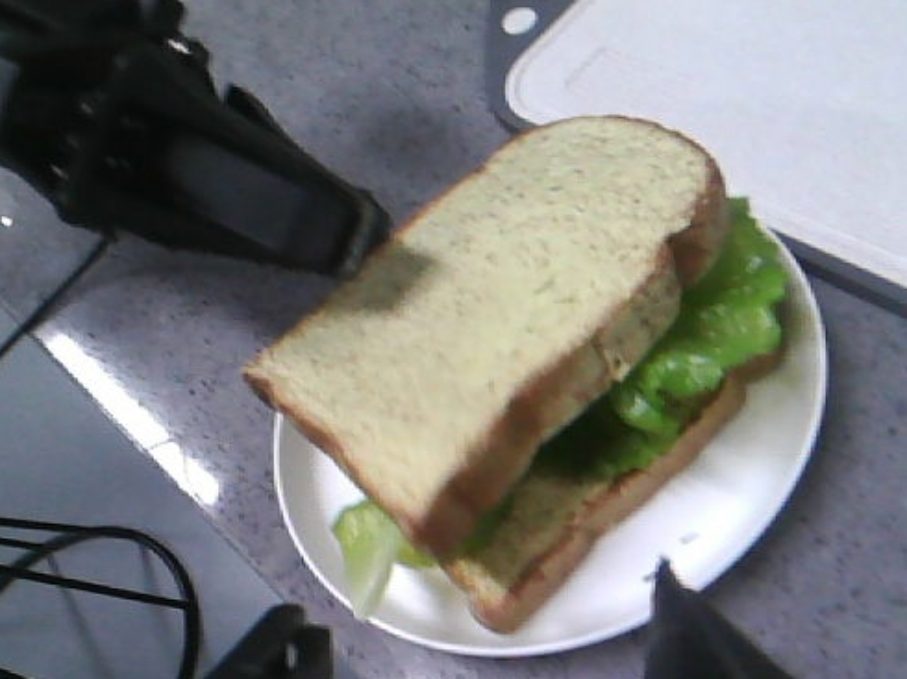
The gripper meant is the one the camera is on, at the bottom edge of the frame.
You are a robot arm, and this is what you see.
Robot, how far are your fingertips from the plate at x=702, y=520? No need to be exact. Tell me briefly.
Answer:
Approximately 7 in.
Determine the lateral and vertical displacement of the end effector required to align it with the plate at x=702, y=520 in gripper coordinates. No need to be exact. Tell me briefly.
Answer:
Go 3 in right and 2 in down.
